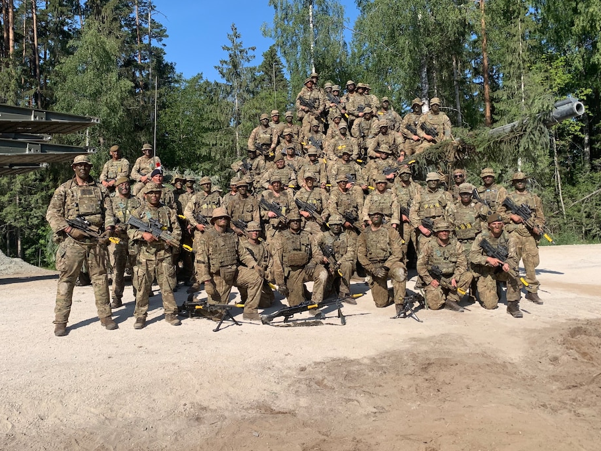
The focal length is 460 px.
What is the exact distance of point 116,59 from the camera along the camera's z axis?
22709mm

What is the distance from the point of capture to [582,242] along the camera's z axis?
1812 centimetres

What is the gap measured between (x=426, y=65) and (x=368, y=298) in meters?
16.3

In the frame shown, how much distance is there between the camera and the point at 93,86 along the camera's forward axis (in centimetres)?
2056

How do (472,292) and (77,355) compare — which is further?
(472,292)

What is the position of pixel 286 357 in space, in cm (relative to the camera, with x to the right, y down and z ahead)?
(-17, 158, 562)

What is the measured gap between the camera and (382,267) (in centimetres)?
813

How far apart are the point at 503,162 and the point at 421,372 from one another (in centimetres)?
707

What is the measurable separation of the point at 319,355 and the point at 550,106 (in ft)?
23.2

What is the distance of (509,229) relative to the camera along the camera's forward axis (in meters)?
8.84

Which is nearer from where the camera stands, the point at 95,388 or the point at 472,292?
the point at 95,388

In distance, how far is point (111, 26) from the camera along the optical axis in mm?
23790

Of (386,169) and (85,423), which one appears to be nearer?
(85,423)

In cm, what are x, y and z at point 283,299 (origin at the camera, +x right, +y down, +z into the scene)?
(-33, 137, 861)

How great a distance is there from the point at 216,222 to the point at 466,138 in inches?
250

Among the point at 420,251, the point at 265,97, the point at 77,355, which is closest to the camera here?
the point at 77,355

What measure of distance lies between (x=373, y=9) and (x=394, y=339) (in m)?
18.4

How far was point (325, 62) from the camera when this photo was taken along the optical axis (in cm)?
2354

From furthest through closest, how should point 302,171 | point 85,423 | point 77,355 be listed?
1. point 302,171
2. point 77,355
3. point 85,423

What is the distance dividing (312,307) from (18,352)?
4.01 meters

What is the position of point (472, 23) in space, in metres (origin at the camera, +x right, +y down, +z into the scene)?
(7.78, -9.17, 21.19)

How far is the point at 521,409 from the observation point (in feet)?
13.8

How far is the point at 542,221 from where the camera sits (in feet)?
28.3
